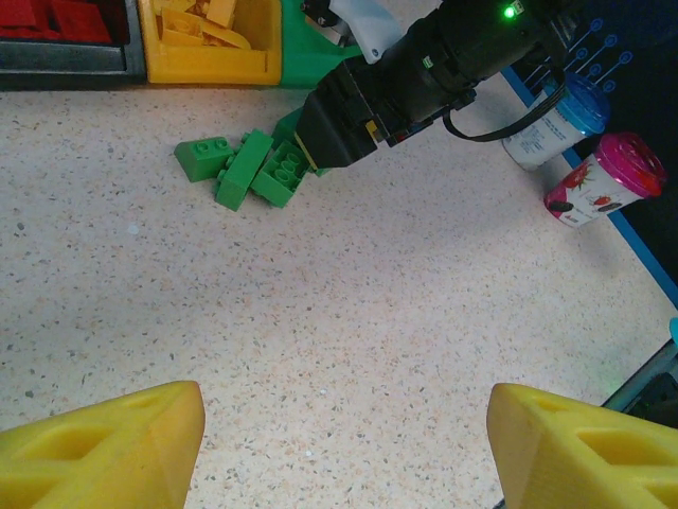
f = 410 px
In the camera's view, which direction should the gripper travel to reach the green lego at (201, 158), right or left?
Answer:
left
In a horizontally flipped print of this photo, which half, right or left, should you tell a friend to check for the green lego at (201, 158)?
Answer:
right
